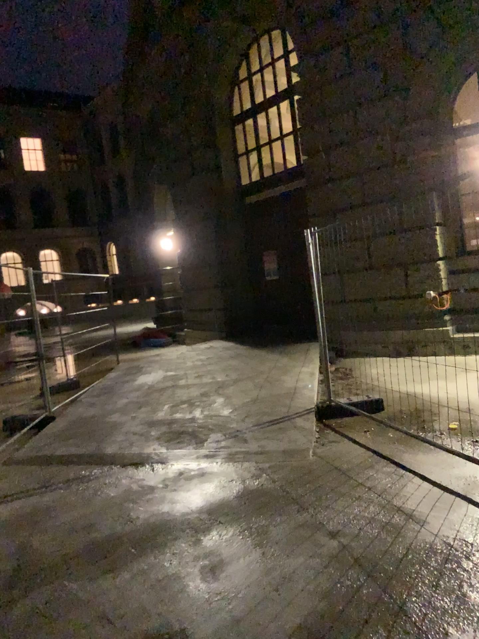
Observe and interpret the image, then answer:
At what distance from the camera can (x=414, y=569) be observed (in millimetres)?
2494

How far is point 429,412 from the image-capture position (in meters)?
3.90

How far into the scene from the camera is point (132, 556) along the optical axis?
9.50 feet

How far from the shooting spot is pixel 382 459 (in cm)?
400

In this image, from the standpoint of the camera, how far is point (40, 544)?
10.4 feet

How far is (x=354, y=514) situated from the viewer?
10.3 feet

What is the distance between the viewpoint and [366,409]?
180 inches

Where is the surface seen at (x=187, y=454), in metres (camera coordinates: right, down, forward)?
(-0.44, 1.22, 4.58)

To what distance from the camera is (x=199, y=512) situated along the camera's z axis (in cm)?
338

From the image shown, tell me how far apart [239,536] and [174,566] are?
0.42 metres

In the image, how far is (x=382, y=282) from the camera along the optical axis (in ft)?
14.1

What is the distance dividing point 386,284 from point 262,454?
1.71m

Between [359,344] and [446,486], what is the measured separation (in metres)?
1.64

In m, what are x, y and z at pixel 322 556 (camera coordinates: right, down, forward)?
(0.42, 1.23, 2.68)

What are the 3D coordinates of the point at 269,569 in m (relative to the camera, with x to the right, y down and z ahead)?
(0.15, 1.26, 2.62)

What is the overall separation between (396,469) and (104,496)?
210 cm

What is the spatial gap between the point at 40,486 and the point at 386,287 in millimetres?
3161
